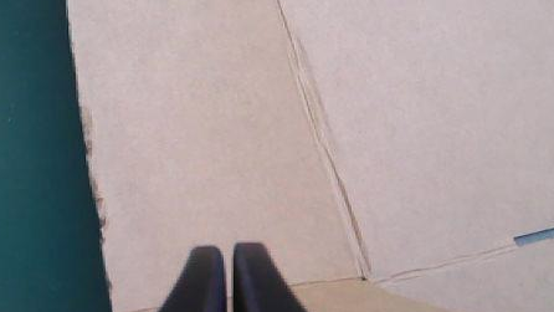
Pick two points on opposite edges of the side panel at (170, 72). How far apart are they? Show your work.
Actual size: about 9.5 cm
Opposite edges: (78, 88), (291, 53)
Apparent size = sqrt((291 - 78)^2 + (88 - 53)^2) = 216 px
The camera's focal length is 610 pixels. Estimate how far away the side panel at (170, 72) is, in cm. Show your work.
Distance from the camera = focal length * actual size / apparent size = 610 * 9.5 / 216 = 26.8 cm
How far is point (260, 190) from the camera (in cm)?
24.8
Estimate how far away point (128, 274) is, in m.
0.227
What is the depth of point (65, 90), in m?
0.271
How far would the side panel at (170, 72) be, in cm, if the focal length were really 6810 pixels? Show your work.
Distance from the camera = focal length * actual size / apparent size = 6810 * 9.5 / 216 = 299.5 cm
